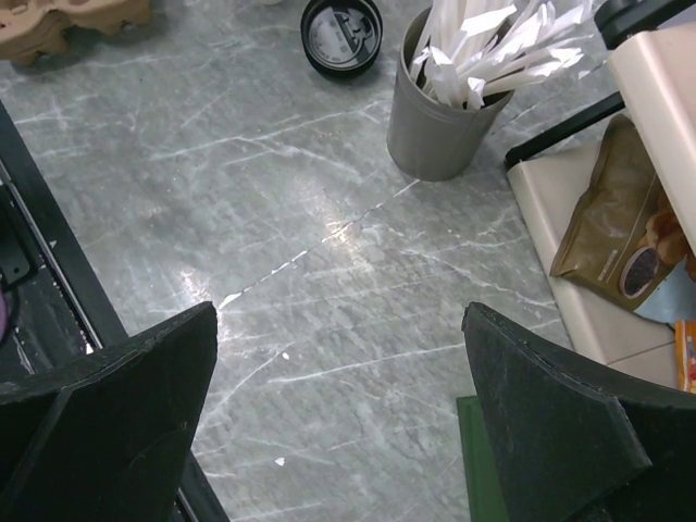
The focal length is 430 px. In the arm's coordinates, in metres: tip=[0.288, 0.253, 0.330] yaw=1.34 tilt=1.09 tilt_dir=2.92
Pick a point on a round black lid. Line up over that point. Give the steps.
Round black lid: at (342, 35)
Where the gripper would land: (358, 338)
Gap right in the image ≈ -0.021 m
Gap up in the image ≈ 0.342 m
Image right, in the arm's axes = (cos(yaw), sin(yaw)) = (cos(1.34), sin(1.34)) = (0.229, 0.973)
Image up, in the arm's axes = (-sin(yaw), cos(yaw)) = (-0.973, 0.229)
Move = gap right × image right + gap up × image up = -0.021 × (0.229, 0.973) + 0.342 × (-0.973, 0.229) = (-0.338, 0.058) m
New position = tip + move = (0.288, 0.253) + (-0.338, 0.058) = (-0.050, 0.311) m
Length of the move = √((-0.338)² + 0.058²) = 0.343 m
Lined up before moving (within 0.02 m)? 0.343 ≥ 0.02, so no
